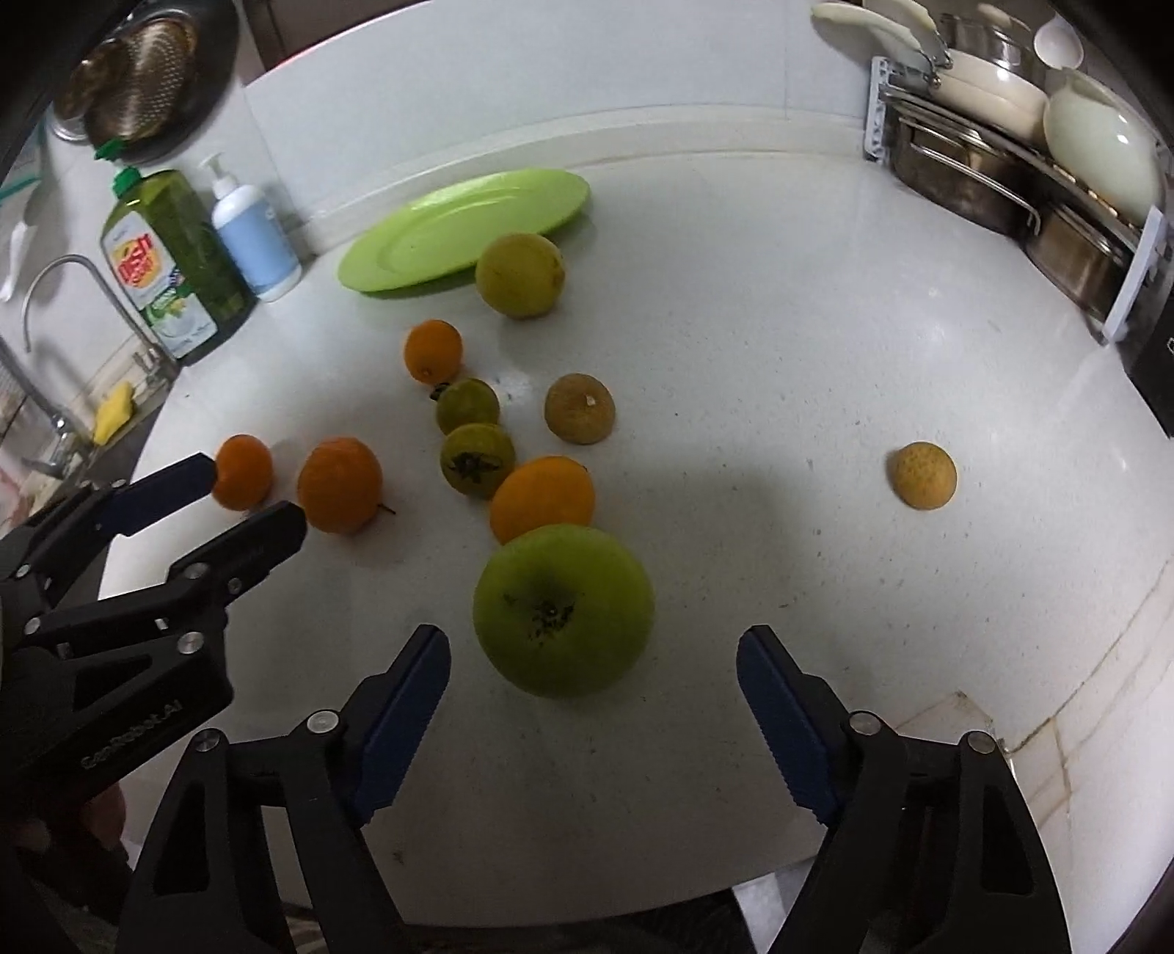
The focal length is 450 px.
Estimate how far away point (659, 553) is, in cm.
15.9
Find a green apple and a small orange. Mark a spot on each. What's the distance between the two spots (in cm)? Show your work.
Green apple: at (564, 604), depth ≈ 10.8 cm
Small orange: at (544, 492), depth ≈ 14.5 cm
Offset across the image ≈ 3.0 cm
Depth offset = 14.5 - 10.8 = 3.7 cm
Straight-line distance = sqrt(offset across the image^2 + depth offset^2) = sqrt(3.0^2 + 3.7^2) = 4.8 cm
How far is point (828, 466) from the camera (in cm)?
16.8
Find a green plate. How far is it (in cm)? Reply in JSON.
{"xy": [438, 233], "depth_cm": 33.1}
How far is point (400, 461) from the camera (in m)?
0.20
